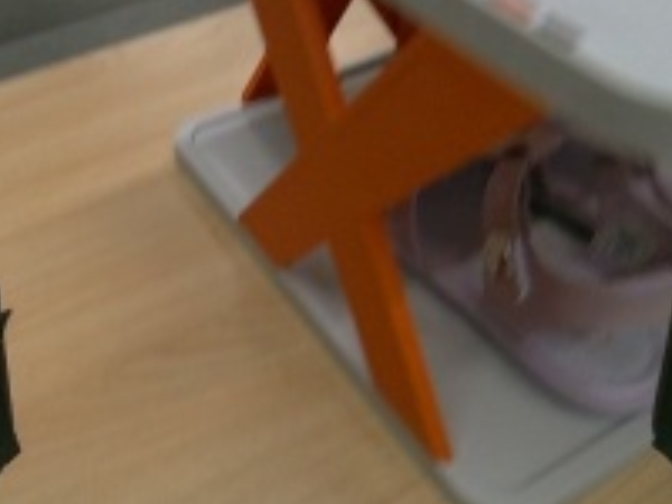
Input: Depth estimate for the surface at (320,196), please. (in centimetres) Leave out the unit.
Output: 25.1
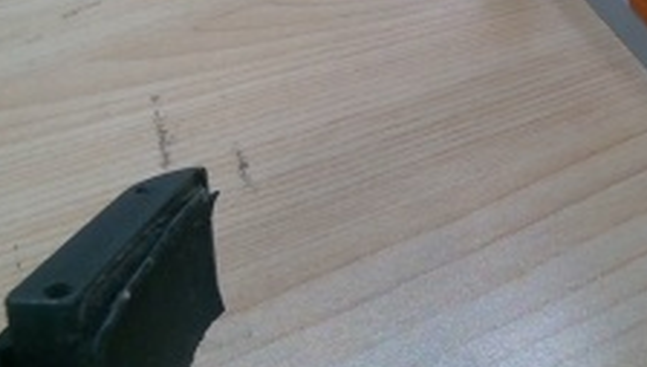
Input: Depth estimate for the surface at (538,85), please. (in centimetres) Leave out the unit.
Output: 18.2
